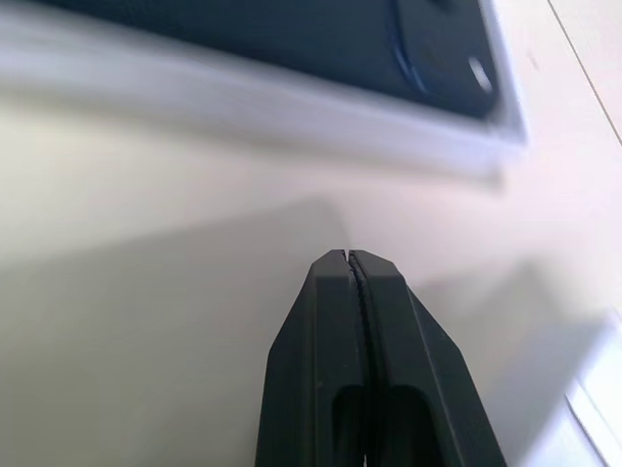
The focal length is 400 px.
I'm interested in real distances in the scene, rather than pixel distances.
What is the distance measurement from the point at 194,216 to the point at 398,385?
0.06 metres

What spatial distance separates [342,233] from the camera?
0.347ft

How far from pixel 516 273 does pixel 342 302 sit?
0.09 meters

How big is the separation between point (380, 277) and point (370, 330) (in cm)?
1.3

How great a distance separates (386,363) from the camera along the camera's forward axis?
0.06m

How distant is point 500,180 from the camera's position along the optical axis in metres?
0.14

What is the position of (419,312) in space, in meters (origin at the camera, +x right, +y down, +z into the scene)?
(0.019, 0.014, 0.071)

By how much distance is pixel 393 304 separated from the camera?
70 millimetres

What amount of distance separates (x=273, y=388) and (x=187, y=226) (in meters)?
0.04

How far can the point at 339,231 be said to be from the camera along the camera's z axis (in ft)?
0.35

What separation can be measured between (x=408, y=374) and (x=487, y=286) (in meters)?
0.08

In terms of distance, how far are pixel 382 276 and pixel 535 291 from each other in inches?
3.25

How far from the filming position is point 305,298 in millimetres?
73

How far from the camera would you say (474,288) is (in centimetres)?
12.2

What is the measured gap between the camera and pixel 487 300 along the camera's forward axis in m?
0.12

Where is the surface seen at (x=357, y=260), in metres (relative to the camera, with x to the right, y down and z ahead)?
(0.010, 0.006, 0.085)

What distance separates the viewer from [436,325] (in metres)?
0.07

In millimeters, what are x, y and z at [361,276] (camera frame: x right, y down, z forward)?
(10, 8, 78)
